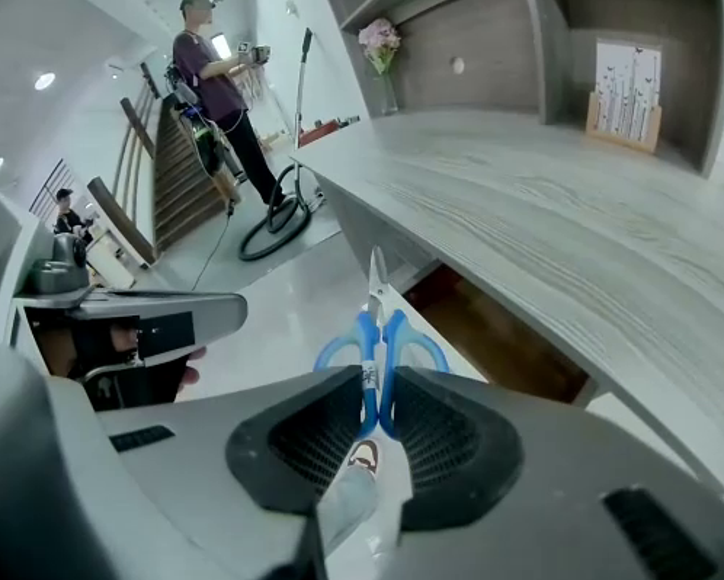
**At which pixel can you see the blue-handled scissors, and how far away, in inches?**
(375, 323), 5.4 in

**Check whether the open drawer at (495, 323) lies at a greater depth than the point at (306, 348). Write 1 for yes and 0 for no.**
0

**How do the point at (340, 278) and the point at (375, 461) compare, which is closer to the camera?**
The point at (375, 461).

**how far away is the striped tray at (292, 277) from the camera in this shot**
I don't see the striped tray anywhere in the frame.

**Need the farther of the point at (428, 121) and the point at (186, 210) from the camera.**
The point at (186, 210).

